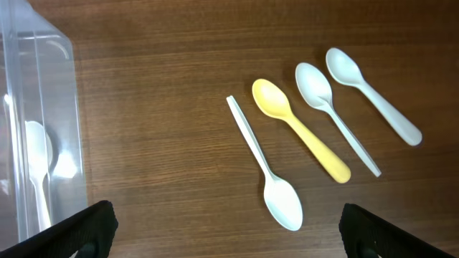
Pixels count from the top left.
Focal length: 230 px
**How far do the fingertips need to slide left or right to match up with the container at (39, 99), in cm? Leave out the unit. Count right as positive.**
-21.3

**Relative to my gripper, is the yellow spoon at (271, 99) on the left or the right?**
right

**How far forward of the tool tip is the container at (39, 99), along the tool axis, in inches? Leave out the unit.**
6.9

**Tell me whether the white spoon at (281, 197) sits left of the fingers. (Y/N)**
N

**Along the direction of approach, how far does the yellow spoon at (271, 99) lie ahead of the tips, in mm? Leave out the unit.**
188

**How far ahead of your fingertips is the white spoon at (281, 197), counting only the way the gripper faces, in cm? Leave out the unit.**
13.6

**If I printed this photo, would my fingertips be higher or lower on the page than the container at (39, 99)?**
lower

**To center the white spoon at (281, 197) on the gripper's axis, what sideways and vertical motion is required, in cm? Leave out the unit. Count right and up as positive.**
(6.1, -10.9)

